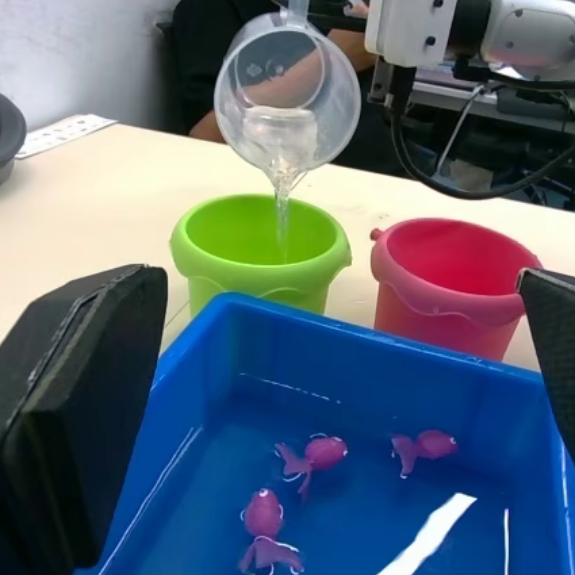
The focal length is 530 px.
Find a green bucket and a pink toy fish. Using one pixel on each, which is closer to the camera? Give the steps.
Green bucket: at (301, 273), depth ≈ 32.0 cm
Pink toy fish: at (433, 444), depth ≈ 28.9 cm
Comparison: 28.9 < 32.0
Closer: pink toy fish
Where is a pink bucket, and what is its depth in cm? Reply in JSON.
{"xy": [445, 273], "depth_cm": 40.3}
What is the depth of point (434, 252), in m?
0.392
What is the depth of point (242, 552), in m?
0.238
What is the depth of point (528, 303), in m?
0.101
